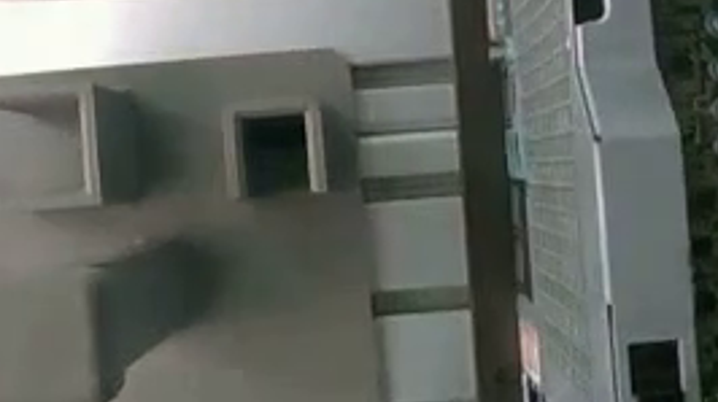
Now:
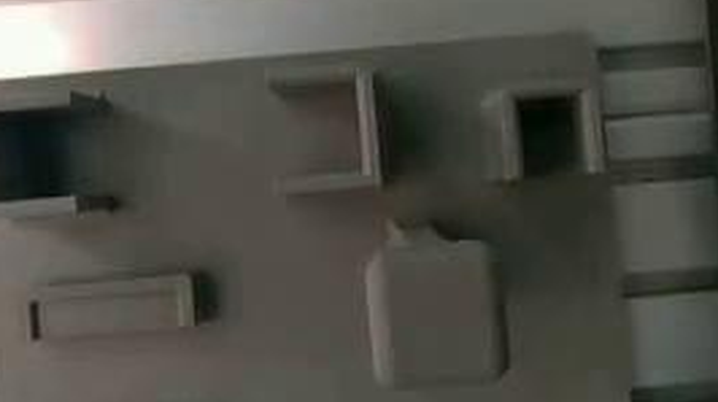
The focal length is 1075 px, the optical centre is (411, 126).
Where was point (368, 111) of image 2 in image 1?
[89, 131]
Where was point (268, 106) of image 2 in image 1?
[20, 124]
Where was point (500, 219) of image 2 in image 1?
[245, 237]
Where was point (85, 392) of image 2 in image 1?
out of view
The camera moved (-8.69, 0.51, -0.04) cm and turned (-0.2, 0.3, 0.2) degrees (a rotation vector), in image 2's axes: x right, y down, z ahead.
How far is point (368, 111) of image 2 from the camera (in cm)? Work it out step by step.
Match in image 1: (89, 131)
Lens distortion: small
Without the rotation = (89, 131) rotated by (0.2, -0.3, -0.2) degrees = (83, 128)
Shift in x = 83 - 368 = -285 px
Pixels from centre = 83 - 411 = -328 px
Depth = (focal length × move right - pixels from centre × move ahead) / shift = (1075 × (-8.69) - (-328) × (-0.04)) / (-285) = (-9341.75 - 13.12) / (-285) = -9354.87 / (-285) = 32.8 cm
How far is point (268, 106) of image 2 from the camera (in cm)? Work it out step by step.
Match in image 1: (20, 124)
Lens distortion: small
Without the rotation = (20, 124) rotated by (0.2, -0.3, -0.2) degrees = (14, 122)
Shift in x = 14 - 268 = -254 px
Pixels from centre = 14 - 411 = -397 px
Depth = (focal length × move right - pixels from centre × move ahead) / shift = (1075 × (-8.69) - (-397) × (-0.04)) / (-254) = (-9341.75 - 15.88) / (-254) = -9357.63 / (-254) = 36.8 cm
